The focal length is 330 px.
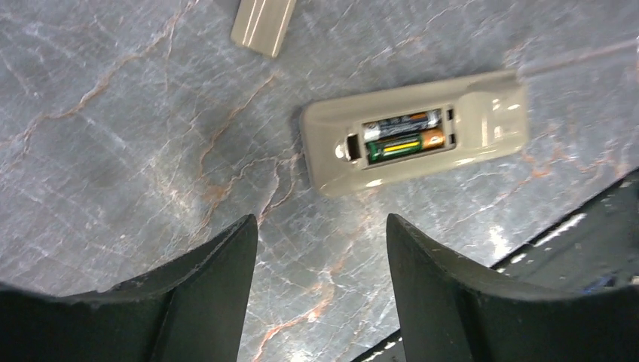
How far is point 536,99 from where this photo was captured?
20.8 centimetres

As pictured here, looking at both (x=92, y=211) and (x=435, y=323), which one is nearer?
(x=435, y=323)

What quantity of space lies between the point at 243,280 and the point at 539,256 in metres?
0.215

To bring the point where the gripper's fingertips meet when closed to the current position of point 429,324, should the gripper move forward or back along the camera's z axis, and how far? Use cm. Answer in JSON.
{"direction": "back", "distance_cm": 6.1}

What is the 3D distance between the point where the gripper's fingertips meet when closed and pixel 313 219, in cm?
3.5

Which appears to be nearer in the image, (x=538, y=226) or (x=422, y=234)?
(x=422, y=234)

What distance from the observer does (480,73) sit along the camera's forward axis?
0.637 feet

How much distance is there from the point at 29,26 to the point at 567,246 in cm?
33.8

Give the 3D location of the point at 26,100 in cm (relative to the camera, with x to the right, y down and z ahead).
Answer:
(-13.0, -3.5, 14.1)

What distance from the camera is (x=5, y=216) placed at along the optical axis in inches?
5.76

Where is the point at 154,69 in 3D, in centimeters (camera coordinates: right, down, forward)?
(-7.9, -5.3, 15.1)

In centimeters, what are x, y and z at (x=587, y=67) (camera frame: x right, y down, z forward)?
(17.4, -7.6, 21.4)

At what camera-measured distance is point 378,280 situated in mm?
201

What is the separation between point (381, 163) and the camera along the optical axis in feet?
0.548

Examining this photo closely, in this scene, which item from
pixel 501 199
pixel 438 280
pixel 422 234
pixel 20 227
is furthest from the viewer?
pixel 501 199

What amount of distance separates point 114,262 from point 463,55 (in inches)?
8.64

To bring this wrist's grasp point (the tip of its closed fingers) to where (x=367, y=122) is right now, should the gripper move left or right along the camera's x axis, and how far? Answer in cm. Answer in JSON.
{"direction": "right", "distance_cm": 2.3}

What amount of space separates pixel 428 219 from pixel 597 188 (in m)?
0.138

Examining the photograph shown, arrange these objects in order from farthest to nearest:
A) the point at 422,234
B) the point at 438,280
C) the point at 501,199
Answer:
the point at 501,199, the point at 422,234, the point at 438,280

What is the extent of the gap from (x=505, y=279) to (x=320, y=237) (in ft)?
0.385

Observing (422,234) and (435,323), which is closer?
(435,323)

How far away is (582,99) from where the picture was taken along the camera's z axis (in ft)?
0.712

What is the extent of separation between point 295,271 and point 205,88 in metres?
0.108

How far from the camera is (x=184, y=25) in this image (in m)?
0.151

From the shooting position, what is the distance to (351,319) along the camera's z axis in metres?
0.201

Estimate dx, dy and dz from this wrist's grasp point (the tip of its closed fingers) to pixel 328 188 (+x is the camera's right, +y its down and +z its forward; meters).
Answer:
(0.004, -0.015, 0.017)

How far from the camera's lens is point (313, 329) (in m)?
0.196
